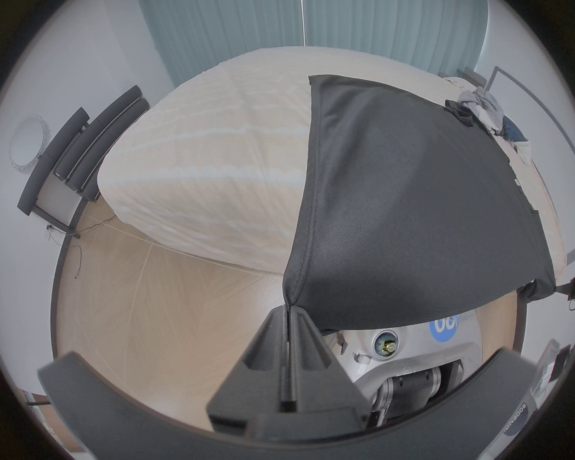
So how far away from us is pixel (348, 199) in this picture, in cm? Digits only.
14.3
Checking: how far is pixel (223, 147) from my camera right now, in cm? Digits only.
18.0
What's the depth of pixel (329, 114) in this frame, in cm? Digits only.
17.8
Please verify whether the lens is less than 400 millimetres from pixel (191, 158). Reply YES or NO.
YES
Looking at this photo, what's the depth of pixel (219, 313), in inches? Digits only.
19.3
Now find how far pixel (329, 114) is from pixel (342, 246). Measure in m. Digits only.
0.178
